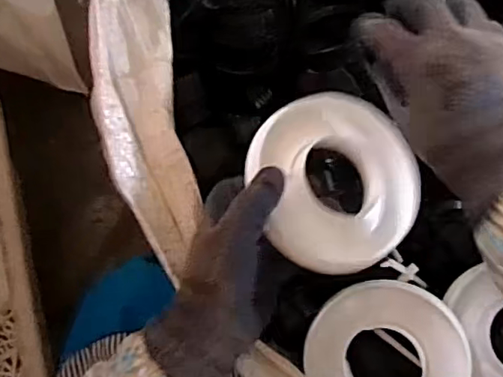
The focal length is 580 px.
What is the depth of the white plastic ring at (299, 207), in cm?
43.8
